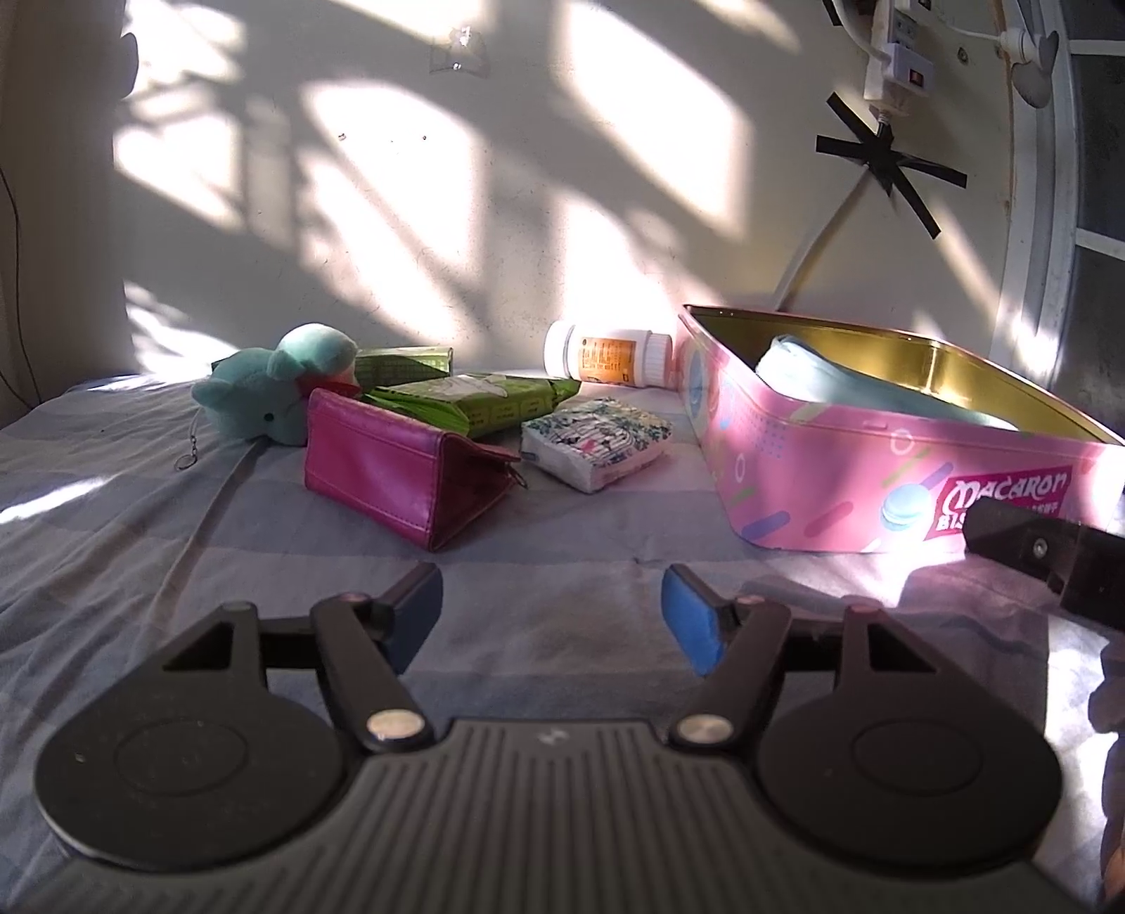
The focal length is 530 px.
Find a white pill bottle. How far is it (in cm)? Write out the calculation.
Location: (576, 350)
Edge pixels: (544, 348), (671, 362)
Apparent size = √((671 − 544)² + (362 − 348)²) = 128 px
Actual size ≈ 10.9 cm
Depth = focal length × actual size / apparent size = 530 × 10.9 / 128 = 45.1 cm
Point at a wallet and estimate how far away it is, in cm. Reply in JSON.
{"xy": [423, 480], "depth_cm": 21.3}
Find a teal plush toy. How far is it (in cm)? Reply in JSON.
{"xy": [255, 391], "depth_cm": 27.5}
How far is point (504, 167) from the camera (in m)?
0.412
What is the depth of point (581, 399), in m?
0.405
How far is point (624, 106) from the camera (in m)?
0.391
